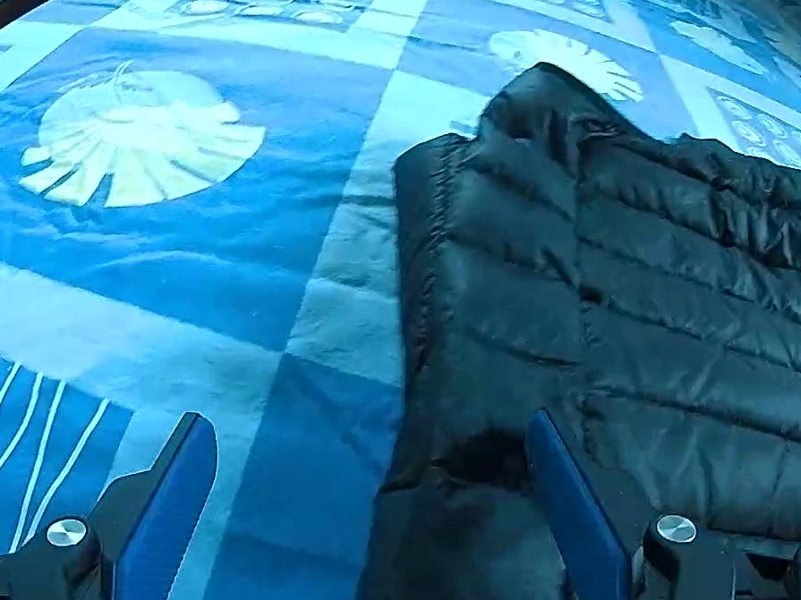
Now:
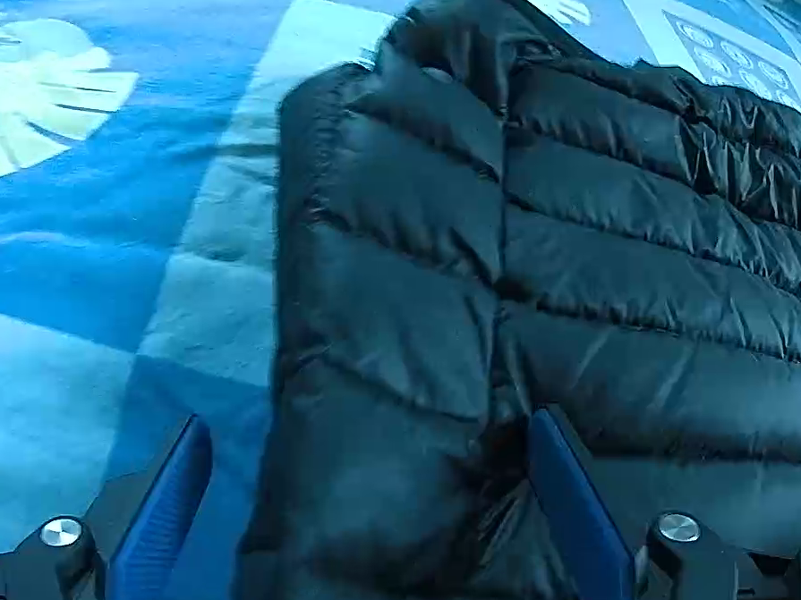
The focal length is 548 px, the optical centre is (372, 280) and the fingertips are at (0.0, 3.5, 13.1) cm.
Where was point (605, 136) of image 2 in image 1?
[651, 198]
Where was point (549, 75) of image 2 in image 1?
[607, 148]
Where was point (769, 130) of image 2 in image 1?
[784, 194]
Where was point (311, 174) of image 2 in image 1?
[431, 216]
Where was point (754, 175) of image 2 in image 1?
[771, 231]
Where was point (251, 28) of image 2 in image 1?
[359, 97]
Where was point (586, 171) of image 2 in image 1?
[636, 223]
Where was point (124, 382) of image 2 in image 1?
[272, 374]
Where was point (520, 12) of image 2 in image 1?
[585, 97]
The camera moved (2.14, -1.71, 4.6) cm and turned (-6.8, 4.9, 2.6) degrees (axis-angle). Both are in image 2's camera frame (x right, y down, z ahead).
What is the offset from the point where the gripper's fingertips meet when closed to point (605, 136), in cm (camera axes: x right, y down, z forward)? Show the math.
In image 1: (651, 198)
Lens distortion: large, but it mostly cancels out here
Without the rotation = (651, 198) rotated by (6.8, -4.9, -2.6) degrees = (595, 123)
Disparity in y = 123 − 136 = -13 px
Pixels from centre = 123 − 280 = -157 px
Depth = (focal length × move down − pixels from centre × move ahead) ÷ disparity = (548 × (-1.71) − (-157) × 4.6) ÷ (-13) = (-937.08 − (-722.2)) ÷ (-13) = -214.88 ÷ (-13) = 16.5 cm
Right of the camera ≈ 7.7 cm
Down from the camera ≈ -4.8 cm
Offset = (right, down, depth) − fingertips = (7.7, -4.8, 16.5) − (0.0, 3.5, 13.1) = (7.7, -8.3, 3.4) cm
Between the fingers? no
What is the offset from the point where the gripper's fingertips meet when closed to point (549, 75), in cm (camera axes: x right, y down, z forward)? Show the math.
In image 1: (607, 148)
Lens distortion: too large to triangulate
Depth ≈ 16.9 cm
Right of the camera ≈ 6.0 cm
Down from the camera ≈ -6.9 cm
Offset = (right, down, depth) − fingertips = (6.0, -6.9, 16.9) − (0.0, 3.5, 13.1) = (6.0, -10.4, 3.8) cm
Between the fingers? no
